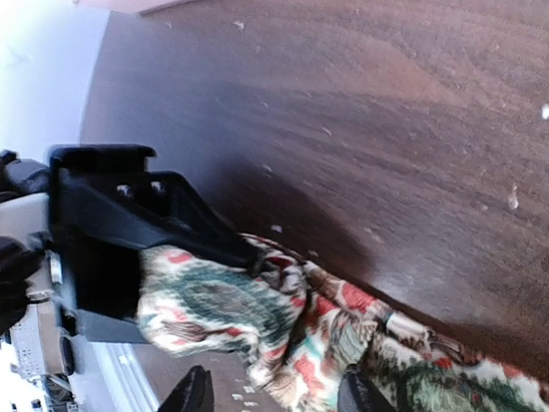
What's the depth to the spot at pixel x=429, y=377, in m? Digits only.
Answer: 0.08
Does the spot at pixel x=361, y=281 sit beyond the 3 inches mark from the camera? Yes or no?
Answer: yes
